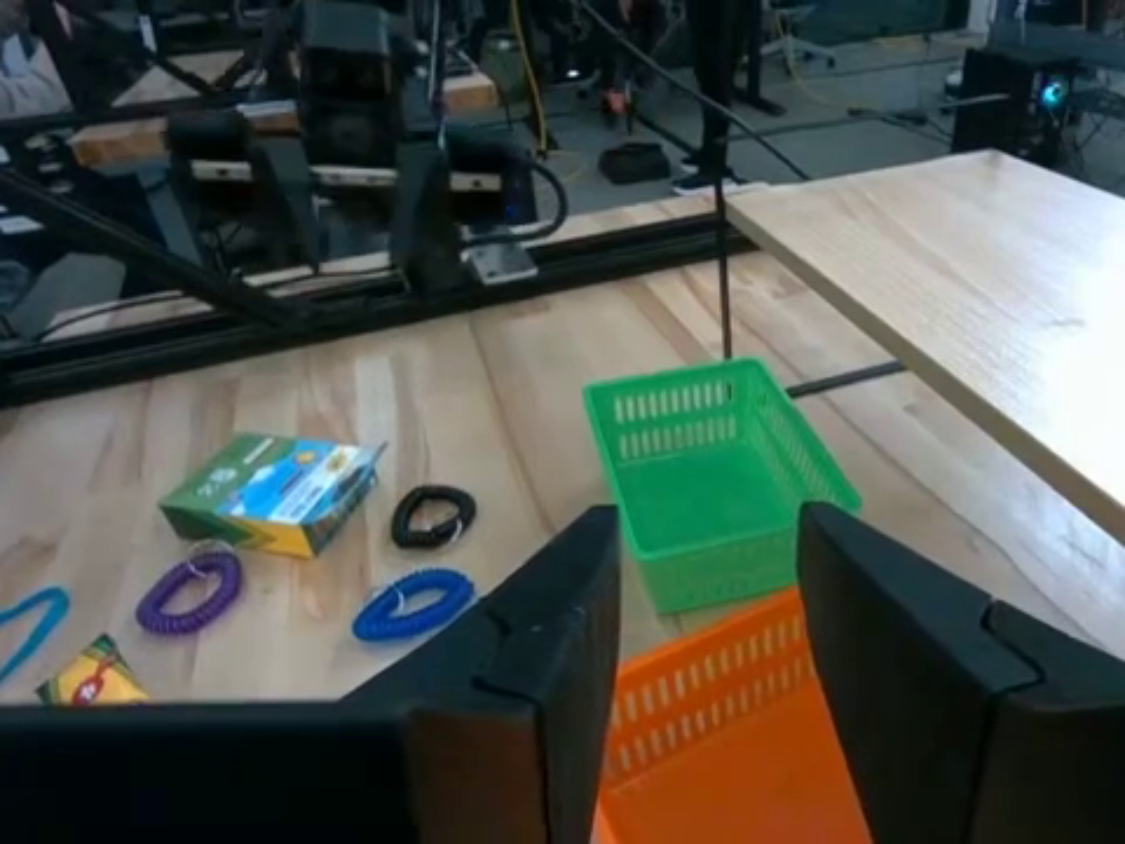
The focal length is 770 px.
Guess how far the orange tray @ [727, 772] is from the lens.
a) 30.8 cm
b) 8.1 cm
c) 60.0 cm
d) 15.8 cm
a
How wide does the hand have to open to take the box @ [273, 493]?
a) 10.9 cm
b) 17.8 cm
a
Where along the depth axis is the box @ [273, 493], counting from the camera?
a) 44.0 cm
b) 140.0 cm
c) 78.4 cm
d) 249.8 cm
a
